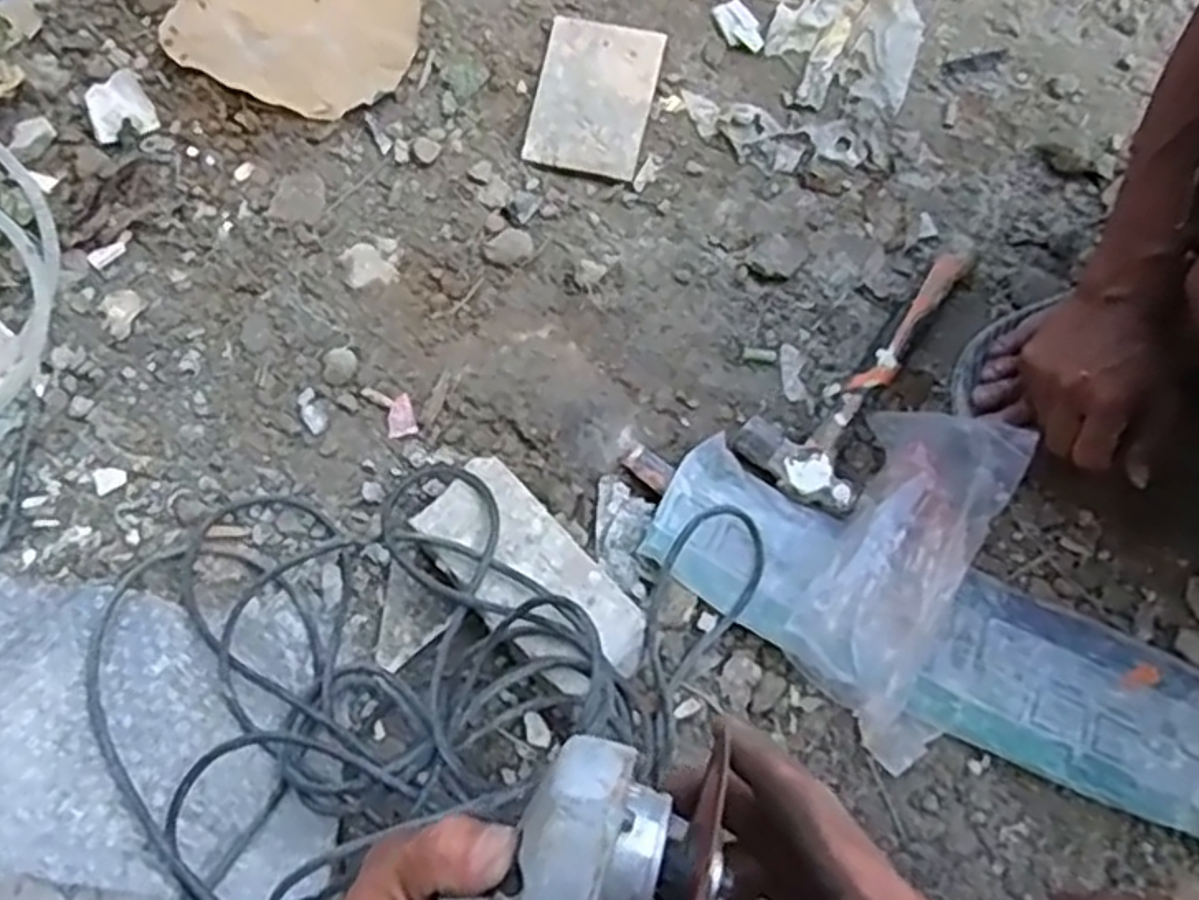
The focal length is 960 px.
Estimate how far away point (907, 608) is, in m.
0.634
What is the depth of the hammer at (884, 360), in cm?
73.9
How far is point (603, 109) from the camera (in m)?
0.823
